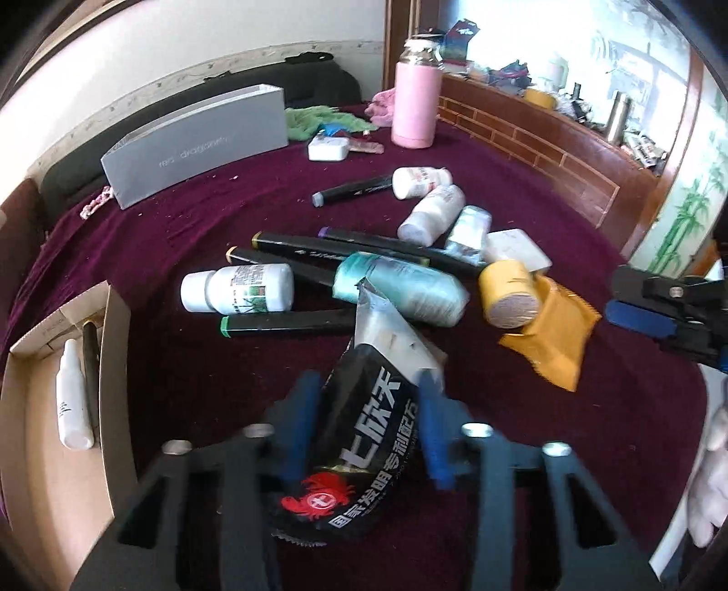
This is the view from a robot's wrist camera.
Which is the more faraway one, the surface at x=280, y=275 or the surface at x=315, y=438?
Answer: the surface at x=280, y=275
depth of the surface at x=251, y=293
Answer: approx. 15.9 centimetres
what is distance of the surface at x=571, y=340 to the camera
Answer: approx. 14.3 centimetres
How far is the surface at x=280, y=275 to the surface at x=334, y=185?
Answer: approx. 17.1 centimetres
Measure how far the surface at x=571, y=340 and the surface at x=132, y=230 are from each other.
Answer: approx. 44.7 centimetres
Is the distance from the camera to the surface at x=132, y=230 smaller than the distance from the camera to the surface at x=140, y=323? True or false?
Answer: false
